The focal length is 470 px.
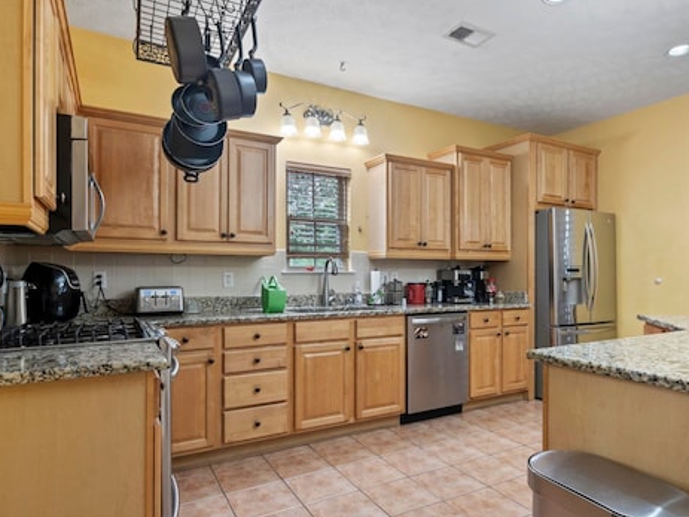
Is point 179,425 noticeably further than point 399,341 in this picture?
No

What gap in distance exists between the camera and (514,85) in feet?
12.8

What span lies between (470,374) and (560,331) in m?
0.95

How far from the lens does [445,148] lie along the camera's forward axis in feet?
14.6

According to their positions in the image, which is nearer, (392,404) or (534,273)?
(392,404)

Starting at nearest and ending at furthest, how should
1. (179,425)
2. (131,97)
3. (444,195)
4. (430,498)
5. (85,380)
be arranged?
(85,380)
(430,498)
(179,425)
(131,97)
(444,195)

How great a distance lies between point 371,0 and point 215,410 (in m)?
2.63

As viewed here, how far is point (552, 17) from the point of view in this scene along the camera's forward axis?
285 centimetres

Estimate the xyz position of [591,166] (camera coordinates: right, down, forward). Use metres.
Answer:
(2.48, -0.92, 4.50)

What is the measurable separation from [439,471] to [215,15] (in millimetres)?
2945

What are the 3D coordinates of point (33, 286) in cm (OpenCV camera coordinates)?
(-159, 15, 255)

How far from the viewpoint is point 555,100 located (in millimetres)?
4174

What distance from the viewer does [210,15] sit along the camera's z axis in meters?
2.36

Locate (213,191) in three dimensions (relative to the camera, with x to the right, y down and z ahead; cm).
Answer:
(-87, -45, 324)

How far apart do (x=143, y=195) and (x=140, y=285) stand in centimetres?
63

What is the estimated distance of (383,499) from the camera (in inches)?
94.2

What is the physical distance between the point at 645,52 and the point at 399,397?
10.1 ft

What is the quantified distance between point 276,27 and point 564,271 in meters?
3.04

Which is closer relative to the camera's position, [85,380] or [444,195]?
[85,380]

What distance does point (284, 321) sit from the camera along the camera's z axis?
311cm

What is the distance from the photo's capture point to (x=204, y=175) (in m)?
3.21

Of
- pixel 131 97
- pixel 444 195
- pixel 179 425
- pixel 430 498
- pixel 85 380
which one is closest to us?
pixel 85 380

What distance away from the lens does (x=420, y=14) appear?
2.89 metres
